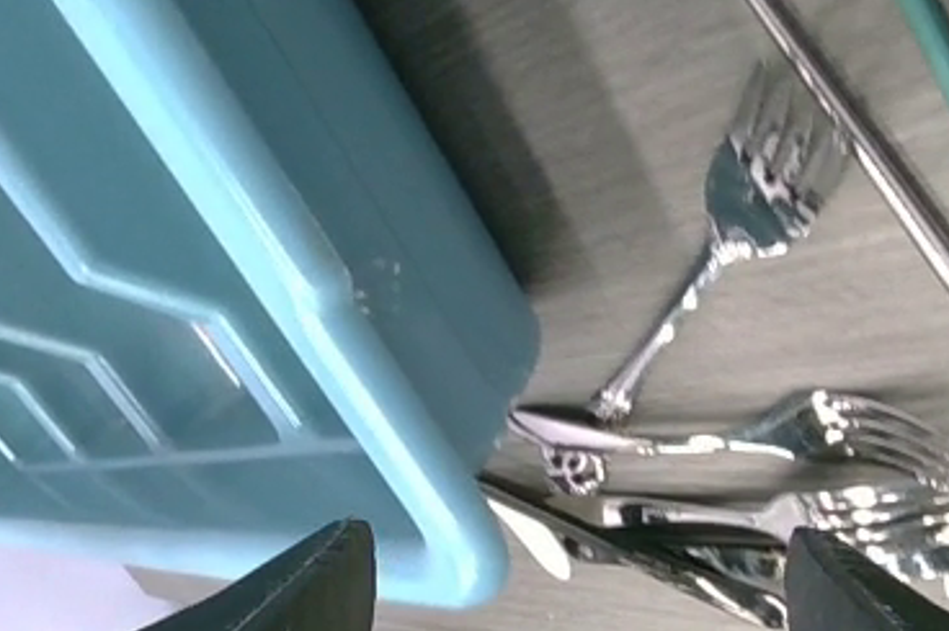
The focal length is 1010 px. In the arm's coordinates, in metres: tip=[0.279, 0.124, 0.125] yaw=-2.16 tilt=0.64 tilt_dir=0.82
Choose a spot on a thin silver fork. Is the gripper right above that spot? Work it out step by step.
Thin silver fork: pixel (777, 163)
Spot straight below the gripper: (885, 218)
Gap right in the image ≈ -0.027 m
Gap up in the image ≈ 0.003 m
Image right, in the arm's axes = (cos(yaw), sin(yaw)) = (cos(-2.16), sin(-2.16)) = (-0.556, -0.831)
Image up, in the arm's axes = (-sin(yaw), cos(yaw)) = (0.831, -0.556)
Move = gap right × image right + gap up × image up = -0.027 × (-0.556, -0.831) + 0.003 × (0.831, -0.556) = (0.018, 0.021) m
Target = tip + move = (0.279, 0.124) + (0.018, 0.021) = (0.297, 0.145) m
Distance to move = √(0.018² + 0.021²) = 0.028 m
Lined up (within 0.02 m)? 0.028 ≥ 0.02, so no
